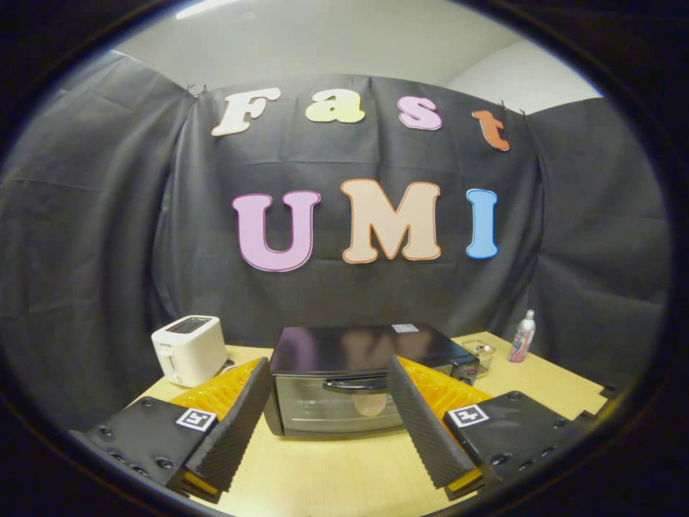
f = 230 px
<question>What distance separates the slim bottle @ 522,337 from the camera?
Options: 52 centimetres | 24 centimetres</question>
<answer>52 centimetres</answer>
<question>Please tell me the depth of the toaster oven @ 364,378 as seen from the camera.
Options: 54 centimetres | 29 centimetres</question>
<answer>29 centimetres</answer>
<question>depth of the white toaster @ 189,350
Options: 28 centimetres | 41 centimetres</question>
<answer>41 centimetres</answer>
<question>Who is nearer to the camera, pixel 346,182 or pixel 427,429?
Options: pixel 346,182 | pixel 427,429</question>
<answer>pixel 427,429</answer>
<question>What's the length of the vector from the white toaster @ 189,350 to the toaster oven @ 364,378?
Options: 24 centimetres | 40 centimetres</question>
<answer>40 centimetres</answer>
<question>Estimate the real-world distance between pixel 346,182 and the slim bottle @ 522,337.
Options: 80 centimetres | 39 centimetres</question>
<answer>80 centimetres</answer>
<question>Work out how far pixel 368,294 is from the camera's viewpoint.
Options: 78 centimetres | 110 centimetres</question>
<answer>78 centimetres</answer>
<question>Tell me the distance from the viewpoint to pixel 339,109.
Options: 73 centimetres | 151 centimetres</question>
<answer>73 centimetres</answer>
